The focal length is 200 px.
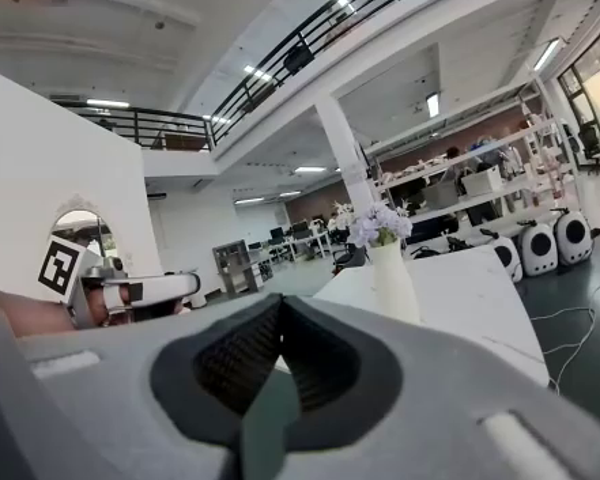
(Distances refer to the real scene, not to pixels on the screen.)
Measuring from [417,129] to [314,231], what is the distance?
453.7cm

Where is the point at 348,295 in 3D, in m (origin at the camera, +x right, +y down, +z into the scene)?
(0.193, 0.223, 0.823)

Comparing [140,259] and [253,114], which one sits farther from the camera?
[253,114]

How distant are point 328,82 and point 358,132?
8.382ft

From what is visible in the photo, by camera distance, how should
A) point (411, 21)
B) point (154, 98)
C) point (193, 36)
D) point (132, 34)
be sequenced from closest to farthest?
point (411, 21) < point (132, 34) < point (193, 36) < point (154, 98)

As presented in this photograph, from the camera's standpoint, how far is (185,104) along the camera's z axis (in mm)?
4278

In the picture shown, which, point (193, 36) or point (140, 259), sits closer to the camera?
point (140, 259)

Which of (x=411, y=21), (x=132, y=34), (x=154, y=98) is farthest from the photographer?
(x=154, y=98)

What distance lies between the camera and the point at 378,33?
1.431m

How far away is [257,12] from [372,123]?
3.225 m

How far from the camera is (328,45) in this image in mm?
2008

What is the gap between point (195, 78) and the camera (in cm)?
362.2

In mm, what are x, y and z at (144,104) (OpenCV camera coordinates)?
(-5112, -4267, 4669)

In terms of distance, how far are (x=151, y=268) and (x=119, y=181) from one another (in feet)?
2.342

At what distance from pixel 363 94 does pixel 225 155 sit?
103.90 inches

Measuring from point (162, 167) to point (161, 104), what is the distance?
437.4 cm

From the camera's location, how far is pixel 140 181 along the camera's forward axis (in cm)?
132.5

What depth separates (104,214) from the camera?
1.072 m

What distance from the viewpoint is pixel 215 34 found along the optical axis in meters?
2.850

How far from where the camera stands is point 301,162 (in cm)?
503.4

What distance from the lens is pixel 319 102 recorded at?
2.094 meters

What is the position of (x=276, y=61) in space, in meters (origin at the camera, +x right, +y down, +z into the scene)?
(-0.323, -2.829, 2.507)
